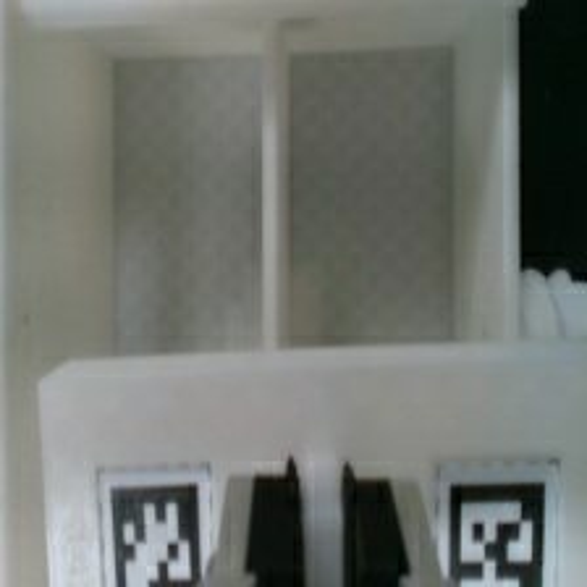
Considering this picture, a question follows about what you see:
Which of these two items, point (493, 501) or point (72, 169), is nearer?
point (493, 501)

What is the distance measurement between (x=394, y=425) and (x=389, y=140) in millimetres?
66

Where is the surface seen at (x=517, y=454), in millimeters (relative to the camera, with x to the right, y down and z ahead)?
(55, 23, 104)

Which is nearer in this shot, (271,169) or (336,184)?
(271,169)

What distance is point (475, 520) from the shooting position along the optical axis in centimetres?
10.6

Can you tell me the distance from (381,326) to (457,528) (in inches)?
2.01

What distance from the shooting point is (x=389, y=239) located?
14.8cm

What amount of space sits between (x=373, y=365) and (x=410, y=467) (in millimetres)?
18

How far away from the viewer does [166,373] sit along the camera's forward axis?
0.106 meters

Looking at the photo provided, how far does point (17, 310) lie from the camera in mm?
106

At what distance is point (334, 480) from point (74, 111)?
4.02 inches

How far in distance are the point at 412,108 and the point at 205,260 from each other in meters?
0.081

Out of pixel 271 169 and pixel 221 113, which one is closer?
pixel 271 169

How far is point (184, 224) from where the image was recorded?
153 millimetres

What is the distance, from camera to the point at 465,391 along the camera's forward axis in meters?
0.103

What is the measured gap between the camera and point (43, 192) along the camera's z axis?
0.381 ft

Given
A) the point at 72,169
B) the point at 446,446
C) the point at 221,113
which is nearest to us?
the point at 446,446

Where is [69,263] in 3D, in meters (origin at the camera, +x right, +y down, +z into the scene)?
(-0.070, -0.004, 0.128)

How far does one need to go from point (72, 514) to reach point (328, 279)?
0.291 feet

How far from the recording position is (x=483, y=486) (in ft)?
0.345

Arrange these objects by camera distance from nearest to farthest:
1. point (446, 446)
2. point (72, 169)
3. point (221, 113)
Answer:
point (446, 446), point (72, 169), point (221, 113)

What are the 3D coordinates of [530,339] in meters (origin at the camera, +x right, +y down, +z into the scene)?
(0.059, 0.007, 0.105)

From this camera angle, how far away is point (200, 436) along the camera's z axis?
0.107 m
